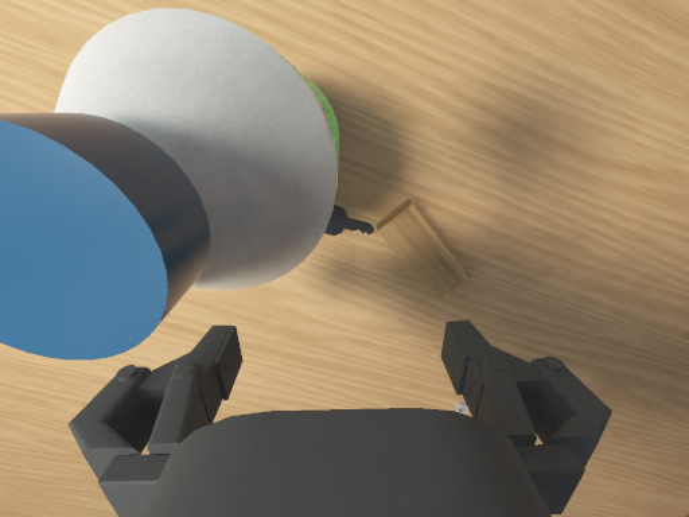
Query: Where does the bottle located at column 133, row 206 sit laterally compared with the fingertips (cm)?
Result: 2.2 centimeters to the left, more or less.
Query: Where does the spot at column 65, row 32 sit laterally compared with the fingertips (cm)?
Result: 13.8 centimeters to the left, more or less.
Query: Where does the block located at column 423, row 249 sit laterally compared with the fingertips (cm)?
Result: 5.2 centimeters to the right, more or less.
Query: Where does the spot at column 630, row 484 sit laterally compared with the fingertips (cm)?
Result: 31.7 centimeters to the right, more or less.
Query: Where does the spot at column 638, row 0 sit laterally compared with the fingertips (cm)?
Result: 14.7 centimeters to the right, more or less.
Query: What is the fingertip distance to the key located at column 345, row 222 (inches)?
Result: Estimated at 4.0 inches.
